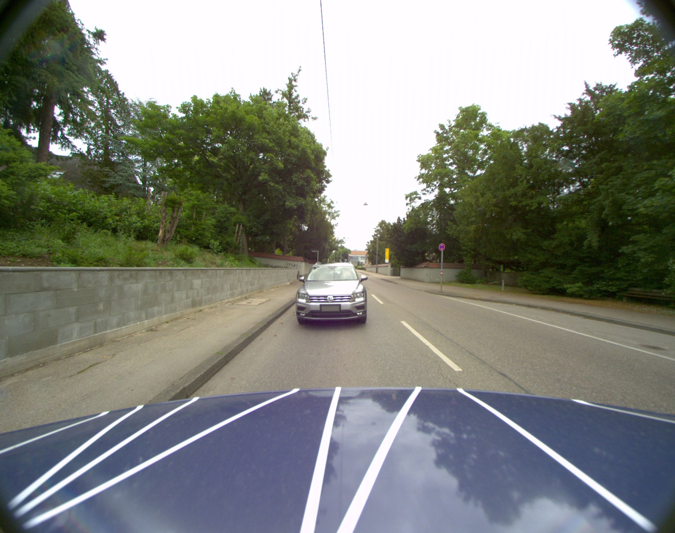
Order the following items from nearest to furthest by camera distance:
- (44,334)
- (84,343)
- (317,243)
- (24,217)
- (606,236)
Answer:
(44,334), (84,343), (24,217), (606,236), (317,243)

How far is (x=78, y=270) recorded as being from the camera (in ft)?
15.5

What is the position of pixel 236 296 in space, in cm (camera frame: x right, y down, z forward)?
(-390, 102, 903)

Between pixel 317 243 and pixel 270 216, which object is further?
pixel 317 243

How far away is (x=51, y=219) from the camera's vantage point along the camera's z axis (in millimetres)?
6143

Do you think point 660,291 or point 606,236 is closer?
point 660,291

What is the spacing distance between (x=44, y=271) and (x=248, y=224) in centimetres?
1482

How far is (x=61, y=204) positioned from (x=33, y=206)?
0.99m

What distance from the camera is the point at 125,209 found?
859 cm

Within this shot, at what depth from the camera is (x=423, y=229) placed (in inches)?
1011

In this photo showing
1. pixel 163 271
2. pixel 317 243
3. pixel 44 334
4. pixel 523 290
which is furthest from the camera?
pixel 317 243

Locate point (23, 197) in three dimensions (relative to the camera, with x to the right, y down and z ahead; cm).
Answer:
(-648, -146, 486)

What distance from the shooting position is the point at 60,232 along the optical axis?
5355 mm

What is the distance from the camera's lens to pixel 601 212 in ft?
33.5

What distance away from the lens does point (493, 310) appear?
9228 mm

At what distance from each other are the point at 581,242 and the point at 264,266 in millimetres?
20025

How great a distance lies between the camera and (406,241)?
27.3m

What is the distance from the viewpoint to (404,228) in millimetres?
24611

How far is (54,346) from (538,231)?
63.1 ft

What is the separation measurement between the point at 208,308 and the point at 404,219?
24210 millimetres

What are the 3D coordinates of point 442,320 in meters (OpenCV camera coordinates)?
(3.10, 1.54, 7.07)

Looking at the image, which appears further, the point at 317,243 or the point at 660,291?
the point at 317,243

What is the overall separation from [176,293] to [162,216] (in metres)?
6.98
